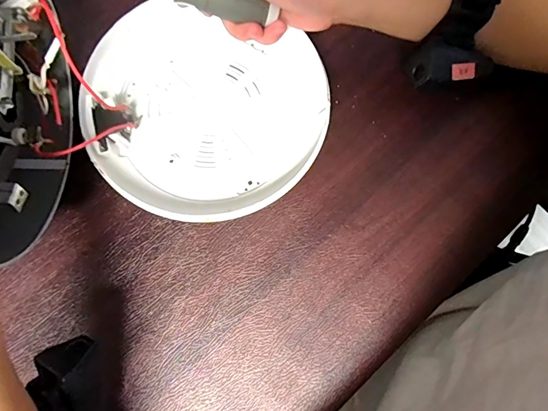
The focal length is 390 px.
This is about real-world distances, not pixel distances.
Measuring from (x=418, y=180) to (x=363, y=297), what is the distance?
11.5 centimetres

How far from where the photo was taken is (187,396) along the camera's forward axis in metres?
0.323

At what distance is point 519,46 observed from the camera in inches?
12.35

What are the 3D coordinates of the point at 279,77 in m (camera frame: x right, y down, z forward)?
(0.005, -0.113, 0.339)

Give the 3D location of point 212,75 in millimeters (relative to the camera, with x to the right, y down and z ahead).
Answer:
(-56, -118, 350)

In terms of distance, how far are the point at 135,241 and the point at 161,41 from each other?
0.183 m

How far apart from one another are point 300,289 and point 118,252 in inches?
6.24

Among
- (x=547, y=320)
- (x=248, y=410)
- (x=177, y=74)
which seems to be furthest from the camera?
(x=177, y=74)

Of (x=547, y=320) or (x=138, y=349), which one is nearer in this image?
(x=547, y=320)

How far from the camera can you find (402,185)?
34.7 cm

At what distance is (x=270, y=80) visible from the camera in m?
0.341

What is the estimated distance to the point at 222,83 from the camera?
1.143 feet

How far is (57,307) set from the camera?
0.334 metres

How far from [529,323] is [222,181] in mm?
248

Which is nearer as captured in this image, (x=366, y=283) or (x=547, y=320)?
(x=547, y=320)

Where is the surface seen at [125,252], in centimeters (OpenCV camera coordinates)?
(-12.6, 4.0, 34.0)

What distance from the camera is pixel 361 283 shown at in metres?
0.334

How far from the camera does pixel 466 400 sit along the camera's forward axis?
0.841ft

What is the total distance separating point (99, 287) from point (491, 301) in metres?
0.326

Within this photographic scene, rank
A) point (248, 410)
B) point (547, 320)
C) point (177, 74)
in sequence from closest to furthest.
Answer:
point (547, 320) < point (248, 410) < point (177, 74)

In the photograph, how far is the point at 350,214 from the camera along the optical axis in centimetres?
34.4

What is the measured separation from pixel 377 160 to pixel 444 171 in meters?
0.061

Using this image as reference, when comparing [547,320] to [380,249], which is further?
[380,249]
